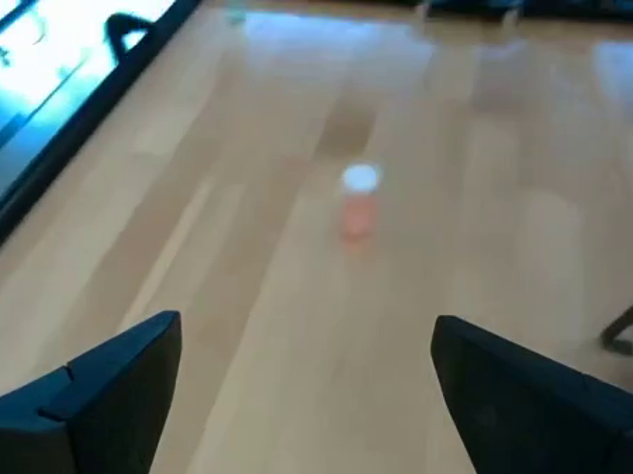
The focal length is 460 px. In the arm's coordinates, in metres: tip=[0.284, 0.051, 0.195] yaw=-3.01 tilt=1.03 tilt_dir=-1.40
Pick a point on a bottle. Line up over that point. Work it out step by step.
Bottle: at (360, 204)
Spot straight below the gripper: below the picture
Offset right in the picture ≈ 0.053 m
Offset up in the picture ≈ 0.202 m
Picture right, in the arm's axes = (cos(yaw), sin(yaw)) = (cos(-3.01), sin(-3.01)) = (-0.991, -0.131)
Picture up, in the arm's axes = (-sin(yaw), cos(yaw)) = (0.131, -0.991)
Move = offset right · picture right + offset up · picture up = 0.053 · (-0.991, -0.131) + 0.202 · (0.131, -0.991) = (-0.026, -0.207) m
Goal = tip + move = (0.284, 0.051) + (-0.026, -0.207) = (0.258, -0.156) m
Length of the move = √((-0.026)² + (-0.207)²) = 0.209 m
Lined up already (within 0.02 m)? 0.209 ≥ 0.02, so no
